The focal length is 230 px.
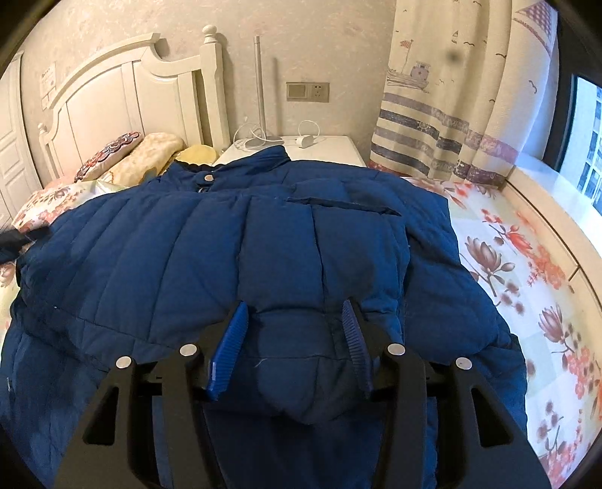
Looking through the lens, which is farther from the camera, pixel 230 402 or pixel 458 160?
pixel 458 160

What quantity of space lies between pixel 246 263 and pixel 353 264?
0.06 m

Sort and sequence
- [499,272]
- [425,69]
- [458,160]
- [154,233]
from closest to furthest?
[154,233] → [499,272] → [458,160] → [425,69]

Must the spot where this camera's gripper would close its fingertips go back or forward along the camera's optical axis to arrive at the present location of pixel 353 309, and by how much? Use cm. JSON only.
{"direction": "back", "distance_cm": 3.1}

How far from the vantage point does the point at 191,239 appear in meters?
0.14

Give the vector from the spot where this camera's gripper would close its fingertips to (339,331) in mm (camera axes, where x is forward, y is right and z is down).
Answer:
(-24, 16, 2)

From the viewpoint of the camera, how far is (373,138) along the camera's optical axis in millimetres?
695

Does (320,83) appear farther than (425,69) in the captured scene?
Yes

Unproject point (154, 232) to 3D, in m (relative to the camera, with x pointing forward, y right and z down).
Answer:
(0.148, -0.111, -0.013)

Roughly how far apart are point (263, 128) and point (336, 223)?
0.90 metres

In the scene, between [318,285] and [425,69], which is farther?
[425,69]

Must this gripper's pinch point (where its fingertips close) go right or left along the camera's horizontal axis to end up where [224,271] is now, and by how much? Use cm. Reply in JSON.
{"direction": "left", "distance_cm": 4.6}

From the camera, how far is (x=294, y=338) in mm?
102

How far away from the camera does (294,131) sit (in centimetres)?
92.2

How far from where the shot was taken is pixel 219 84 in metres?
0.73

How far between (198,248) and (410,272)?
0.14m

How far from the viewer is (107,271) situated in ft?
0.41

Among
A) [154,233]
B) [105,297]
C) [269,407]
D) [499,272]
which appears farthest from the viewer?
[499,272]

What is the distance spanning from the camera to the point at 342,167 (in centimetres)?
27.6

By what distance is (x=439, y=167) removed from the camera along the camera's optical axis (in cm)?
49.4

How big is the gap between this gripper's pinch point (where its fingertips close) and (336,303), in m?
0.03

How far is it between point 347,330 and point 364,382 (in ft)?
0.11

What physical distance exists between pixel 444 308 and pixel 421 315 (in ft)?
0.05

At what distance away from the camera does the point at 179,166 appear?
1.020 ft

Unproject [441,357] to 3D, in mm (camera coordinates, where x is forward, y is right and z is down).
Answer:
(99, 74, 58)

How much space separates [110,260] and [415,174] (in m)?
0.76

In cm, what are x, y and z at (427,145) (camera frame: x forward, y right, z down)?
(57.2, 37.2, -31.4)
